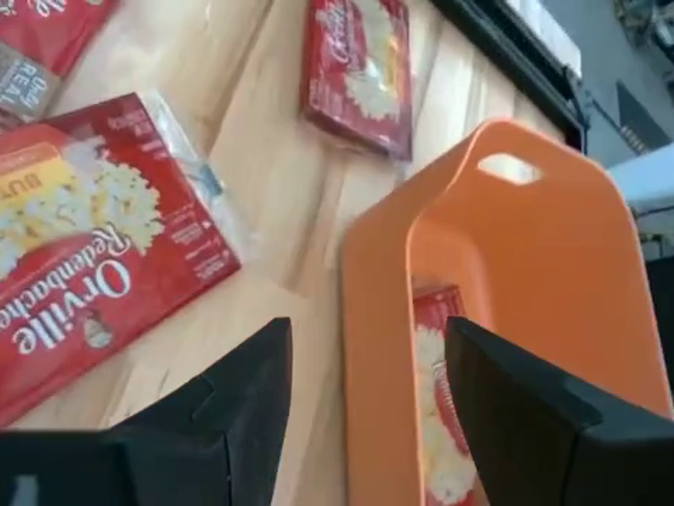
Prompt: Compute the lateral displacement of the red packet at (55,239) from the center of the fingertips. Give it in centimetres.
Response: It comes to 13.5 centimetres to the left.

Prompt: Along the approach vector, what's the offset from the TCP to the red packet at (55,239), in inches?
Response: Around 3.8 inches forward.

